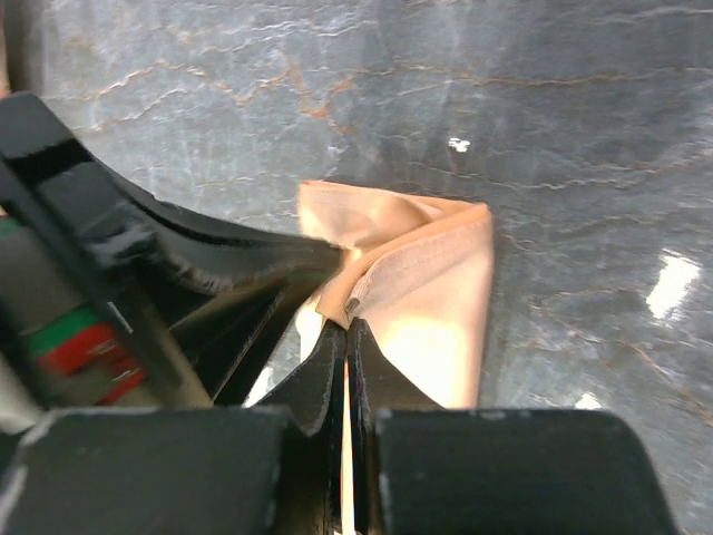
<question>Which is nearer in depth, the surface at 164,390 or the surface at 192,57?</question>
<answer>surface at 164,390</answer>
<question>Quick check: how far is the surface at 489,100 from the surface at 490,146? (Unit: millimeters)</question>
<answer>17</answer>
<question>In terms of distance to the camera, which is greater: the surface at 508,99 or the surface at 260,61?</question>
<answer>surface at 260,61</answer>
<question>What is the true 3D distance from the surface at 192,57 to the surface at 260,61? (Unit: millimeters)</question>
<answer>49</answer>
